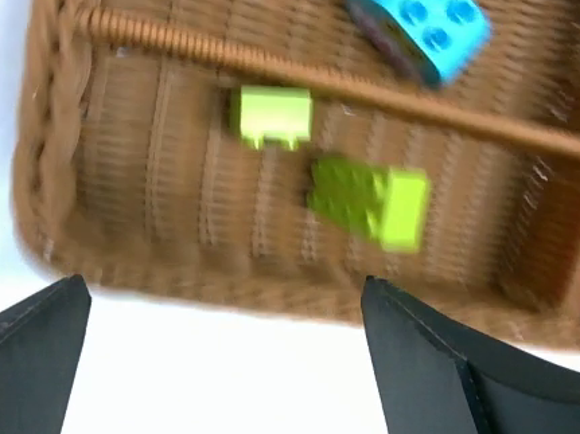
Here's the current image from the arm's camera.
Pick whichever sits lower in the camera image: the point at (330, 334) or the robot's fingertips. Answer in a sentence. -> The point at (330, 334) is lower in the camera image.
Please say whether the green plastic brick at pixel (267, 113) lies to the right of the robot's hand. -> yes
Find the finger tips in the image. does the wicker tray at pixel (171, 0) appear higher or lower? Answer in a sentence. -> In the image, the wicker tray at pixel (171, 0) appears higher than the finger tips.
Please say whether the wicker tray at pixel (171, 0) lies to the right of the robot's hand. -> no
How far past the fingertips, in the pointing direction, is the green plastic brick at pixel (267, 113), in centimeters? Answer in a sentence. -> The approach-axis offset between the TCP and the green plastic brick at pixel (267, 113) is 10.3 centimeters.
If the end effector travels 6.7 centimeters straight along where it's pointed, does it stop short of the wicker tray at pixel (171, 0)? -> yes
